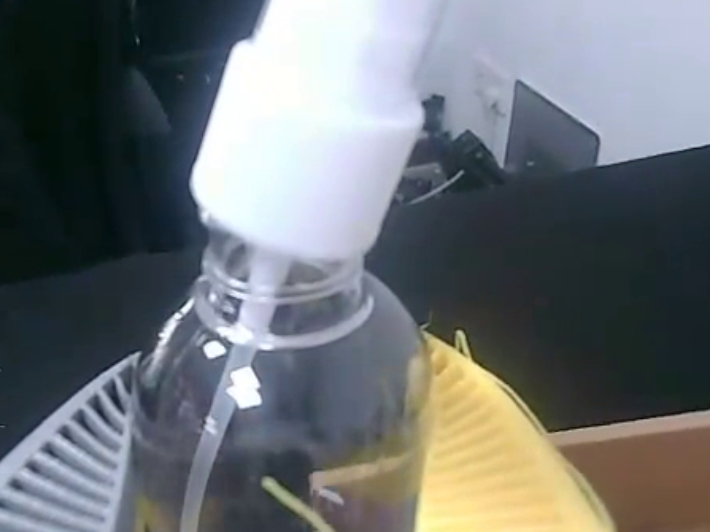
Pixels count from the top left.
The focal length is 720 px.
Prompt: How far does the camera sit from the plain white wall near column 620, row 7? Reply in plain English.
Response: Its depth is about 115.7 cm.

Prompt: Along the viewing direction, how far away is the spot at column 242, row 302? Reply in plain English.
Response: Somewhere near 9.1 cm.

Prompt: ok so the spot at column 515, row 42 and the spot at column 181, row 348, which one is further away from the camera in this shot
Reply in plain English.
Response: Probably the spot at column 515, row 42.

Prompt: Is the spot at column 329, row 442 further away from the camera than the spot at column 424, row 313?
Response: nope

